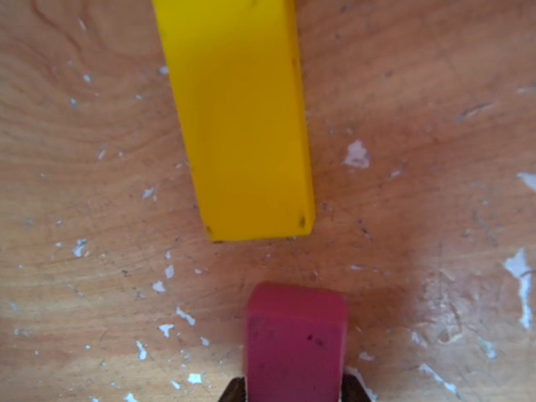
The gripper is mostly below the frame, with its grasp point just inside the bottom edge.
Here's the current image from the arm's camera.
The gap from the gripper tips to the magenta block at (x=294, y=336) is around 30 mm.
